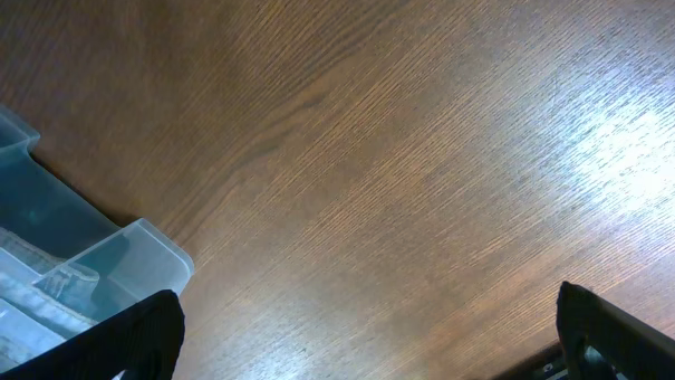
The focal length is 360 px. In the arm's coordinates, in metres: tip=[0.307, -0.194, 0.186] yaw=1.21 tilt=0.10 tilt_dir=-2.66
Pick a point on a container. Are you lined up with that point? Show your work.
Container: pixel (83, 266)
Spot straight below the gripper: (374, 132)
Error right in the image ≈ -0.216 m
Error up in the image ≈ -0.092 m
Image right, in the arm's axes = (cos(yaw), sin(yaw)) = (cos(1.21), sin(1.21)) = (0.353, 0.936)
Image up, in the arm's axes = (-sin(yaw), cos(yaw)) = (-0.936, 0.353)
Move = error right × image right + error up × image up = -0.216 × (0.353, 0.936) + (-0.092) × (-0.936, 0.353) = (0.010, -0.235) m
Target = tip + move = (0.307, -0.194) + (0.010, -0.235) = (0.317, -0.429) m
Distance to move = √(0.010² + (-0.235)²) = 0.235 m
Lined up (within 0.02 m)? 0.235 ≥ 0.02, so no
